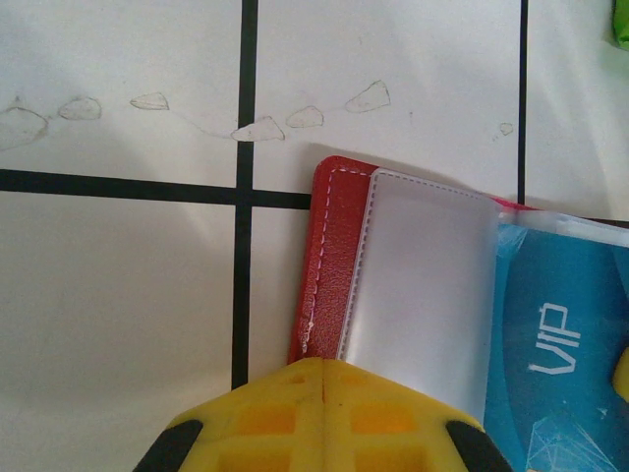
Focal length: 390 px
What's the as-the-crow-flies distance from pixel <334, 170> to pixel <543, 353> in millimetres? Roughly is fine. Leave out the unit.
86
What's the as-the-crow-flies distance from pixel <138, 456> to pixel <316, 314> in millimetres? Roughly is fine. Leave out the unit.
48
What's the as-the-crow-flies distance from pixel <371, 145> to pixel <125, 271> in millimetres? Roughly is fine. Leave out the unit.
69
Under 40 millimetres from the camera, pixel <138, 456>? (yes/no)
no
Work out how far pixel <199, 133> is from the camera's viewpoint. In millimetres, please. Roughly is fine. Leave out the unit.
85
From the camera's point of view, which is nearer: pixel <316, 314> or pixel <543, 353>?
pixel <316, 314>
